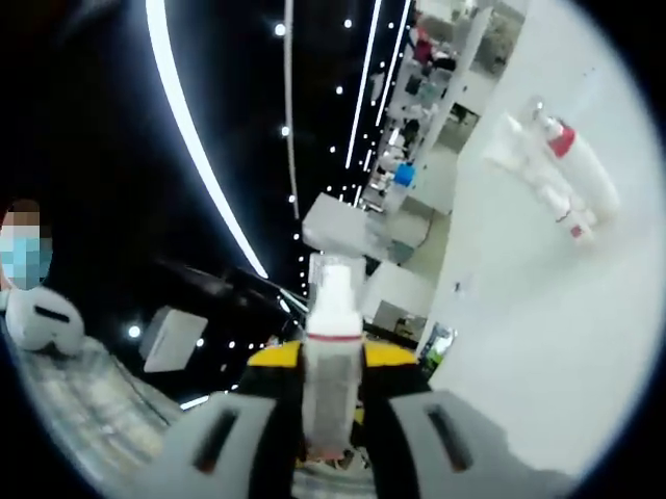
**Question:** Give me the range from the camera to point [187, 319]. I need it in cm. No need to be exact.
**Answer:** 215 centimetres

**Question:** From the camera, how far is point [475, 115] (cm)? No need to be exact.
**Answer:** 213 centimetres

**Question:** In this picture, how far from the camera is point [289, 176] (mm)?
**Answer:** 3690 millimetres

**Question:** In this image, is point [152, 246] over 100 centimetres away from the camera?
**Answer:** yes

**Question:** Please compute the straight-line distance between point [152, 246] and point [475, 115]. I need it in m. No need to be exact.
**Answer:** 4.30 metres

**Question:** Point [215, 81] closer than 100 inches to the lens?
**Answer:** yes

